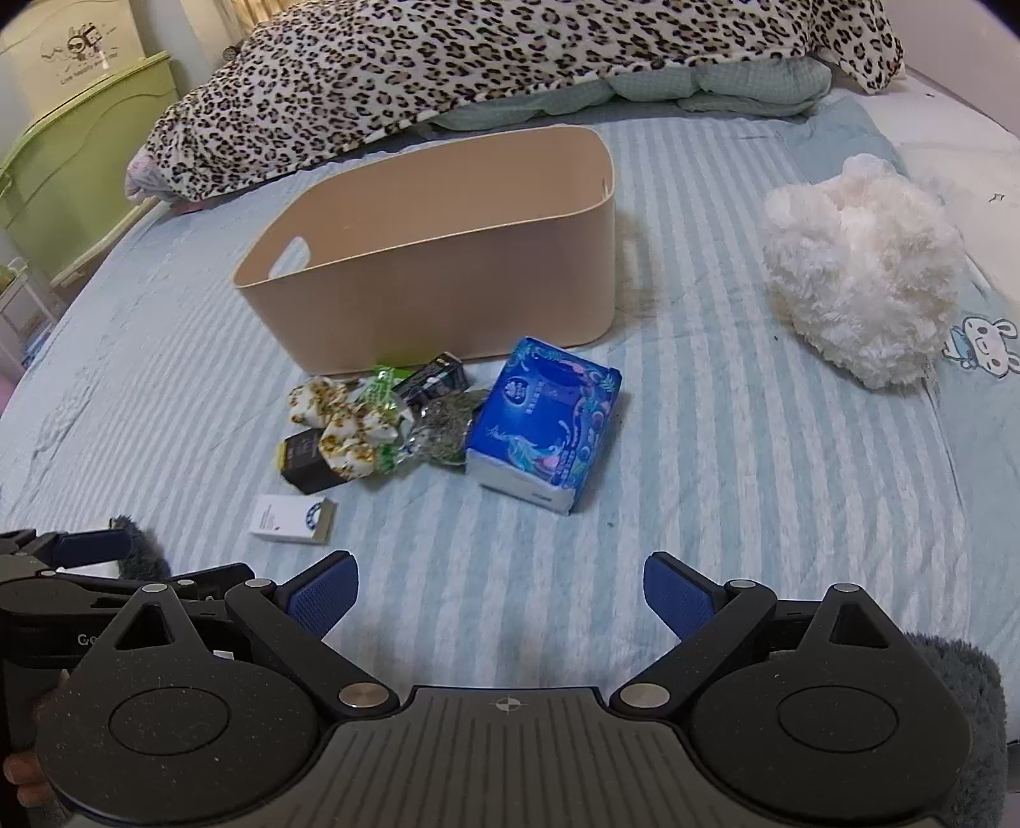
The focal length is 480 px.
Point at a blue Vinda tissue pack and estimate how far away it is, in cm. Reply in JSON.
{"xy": [540, 427], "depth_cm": 26.5}
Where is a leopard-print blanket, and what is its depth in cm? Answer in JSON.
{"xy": [335, 76], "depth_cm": 56.8}
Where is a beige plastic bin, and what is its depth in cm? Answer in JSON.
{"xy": [472, 245], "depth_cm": 26.5}
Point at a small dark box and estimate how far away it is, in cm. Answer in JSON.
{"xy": [303, 467], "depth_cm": 30.0}
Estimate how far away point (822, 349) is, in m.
0.279
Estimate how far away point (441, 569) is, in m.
0.273
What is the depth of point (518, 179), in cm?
40.5
